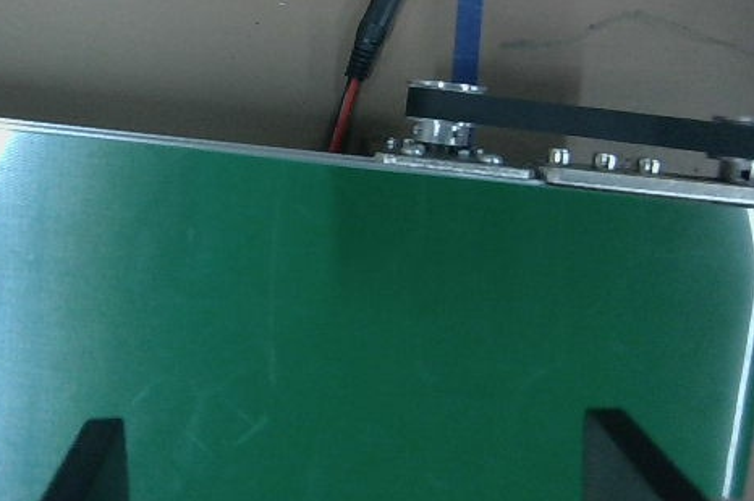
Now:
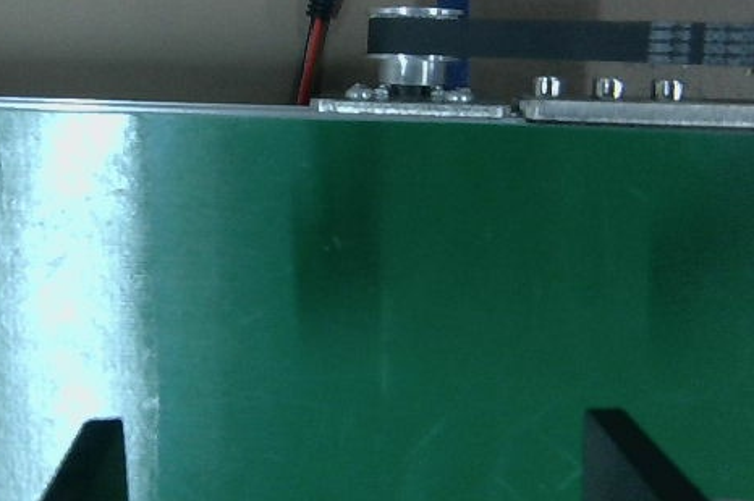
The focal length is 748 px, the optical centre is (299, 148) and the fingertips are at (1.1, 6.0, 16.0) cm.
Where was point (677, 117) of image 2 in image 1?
[658, 188]
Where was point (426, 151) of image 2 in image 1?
[466, 200]
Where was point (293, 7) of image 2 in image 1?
[332, 66]
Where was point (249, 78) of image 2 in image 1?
[292, 122]
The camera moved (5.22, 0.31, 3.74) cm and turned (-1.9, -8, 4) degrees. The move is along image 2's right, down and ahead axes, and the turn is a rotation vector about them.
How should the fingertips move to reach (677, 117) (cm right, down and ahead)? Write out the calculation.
Match in image 1: (658, 188)
Lens distortion: small
Without the rotation = (658, 188) rotated by (1.9, 8, -4) degrees = (798, 134)
Disparity in x = 798 - 677 = 121 px
Pixels from centre = 798 - 299 = 499 px
Depth = (focal length * move right - pixels from centre * move ahead) / disparity = (748 * 5.22 - 499 * 3.74) / 121 = (3904.56 - 1866.26) / 121 = 2038.3 / 121 = 16.8 cm
Right of the camera = (x - centre x) * depth / focal length = (677 - 299) * 16.8 / 748 = 8.5 cm
Down from the camera = (y - centre y) * depth / focal length = (117 - 148) * 16.8 / 748 = -0.7 cm
From the fingertips = (right, down, depth) - fingertips = (8.5, -0.7, 16.8) - (1.1, 6.0, 16.0) = (7.4, -6.7, 0.8) cm
Between the fingers? no
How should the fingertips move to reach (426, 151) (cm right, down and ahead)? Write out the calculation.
Match in image 1: (466, 200)
Lens distortion: small
Without the rotation = (466, 200) rotated by (1.9, 8, -4) degrees = (582, 161)
Disparity in x = 582 - 426 = 156 px
Pixels from centre = 582 - 299 = 283 px
Depth = (focal length * move right - pixels from centre * move ahead) / disparity = (748 * 5.22 - 283 * 3.74) / 156 = (3904.56 - 1058.42) / 156 = 2846.14 / 156 = 18.2 cm
Right of the camera = (x - centre x) * depth / focal length = (426 - 299) * 18.2 / 748 = 3.1 cm
Down from the camera = (y - centre y) * depth / focal length = (151 - 148) * 18.2 / 748 = 0.1 cm
From the fingertips = (right, down, depth) - fingertips = (3.1, 0.1, 18.2) - (1.1, 6.0, 16.0) = (2.0, -5.9, 2.2) cm
Between the fingers? no
